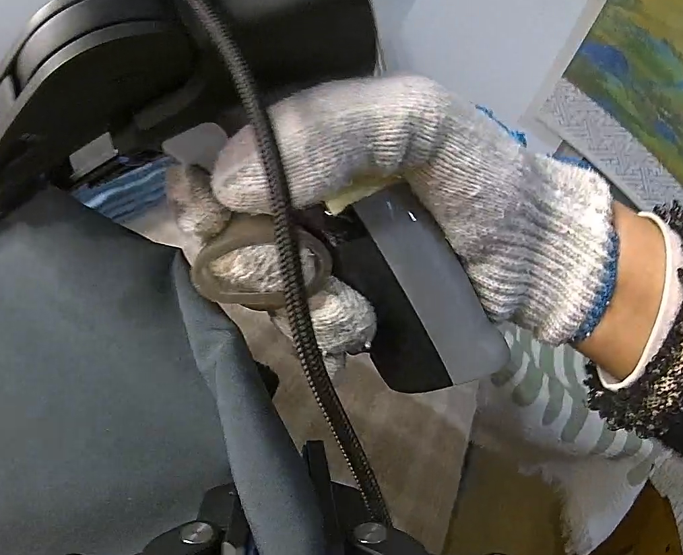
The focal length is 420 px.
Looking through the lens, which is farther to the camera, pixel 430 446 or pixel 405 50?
pixel 405 50

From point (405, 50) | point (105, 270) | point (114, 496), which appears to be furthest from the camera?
point (405, 50)

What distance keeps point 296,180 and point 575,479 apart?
609 millimetres

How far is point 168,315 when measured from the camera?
5.65 inches

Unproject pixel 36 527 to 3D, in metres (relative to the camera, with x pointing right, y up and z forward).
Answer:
(-0.095, -0.076, 0.087)

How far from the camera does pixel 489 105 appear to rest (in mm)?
1240

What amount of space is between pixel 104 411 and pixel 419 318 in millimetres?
106

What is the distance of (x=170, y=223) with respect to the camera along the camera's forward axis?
355 mm

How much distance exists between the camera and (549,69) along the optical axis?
1.115 meters

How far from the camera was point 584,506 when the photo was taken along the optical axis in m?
0.476

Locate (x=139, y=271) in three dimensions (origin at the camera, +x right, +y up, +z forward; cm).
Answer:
(-7.7, 0.4, 14.8)

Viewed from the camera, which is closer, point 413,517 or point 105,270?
point 105,270

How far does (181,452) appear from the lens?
11.7cm

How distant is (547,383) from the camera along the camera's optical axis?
44.0cm

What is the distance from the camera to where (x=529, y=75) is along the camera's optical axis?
114.9cm

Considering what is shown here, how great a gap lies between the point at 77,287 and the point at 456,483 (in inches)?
11.24

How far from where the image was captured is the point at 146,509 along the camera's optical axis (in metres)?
0.103

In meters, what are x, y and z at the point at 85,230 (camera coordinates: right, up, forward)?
(-0.104, 0.023, 0.148)

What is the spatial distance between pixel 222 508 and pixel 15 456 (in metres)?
0.085

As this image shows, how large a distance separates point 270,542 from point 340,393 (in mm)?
231

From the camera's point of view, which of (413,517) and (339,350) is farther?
(413,517)

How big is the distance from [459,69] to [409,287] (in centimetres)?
134.8

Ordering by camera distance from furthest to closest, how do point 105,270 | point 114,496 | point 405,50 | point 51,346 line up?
point 405,50
point 105,270
point 51,346
point 114,496
